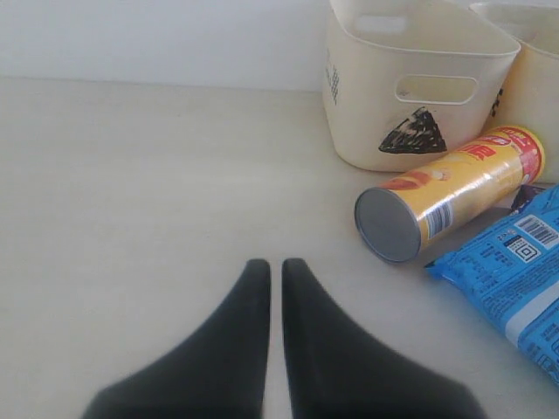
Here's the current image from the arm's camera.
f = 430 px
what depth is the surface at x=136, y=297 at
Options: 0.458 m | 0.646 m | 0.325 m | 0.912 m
0.325 m
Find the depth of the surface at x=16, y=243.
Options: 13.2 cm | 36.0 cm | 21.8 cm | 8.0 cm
36.0 cm
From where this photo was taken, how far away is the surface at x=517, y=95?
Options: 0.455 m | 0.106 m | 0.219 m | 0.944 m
0.455 m
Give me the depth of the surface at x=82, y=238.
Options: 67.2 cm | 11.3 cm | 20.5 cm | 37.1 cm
37.1 cm
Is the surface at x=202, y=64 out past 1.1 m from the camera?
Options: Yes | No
No
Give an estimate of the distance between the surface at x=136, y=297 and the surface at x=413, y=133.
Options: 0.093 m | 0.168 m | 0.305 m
0.305 m
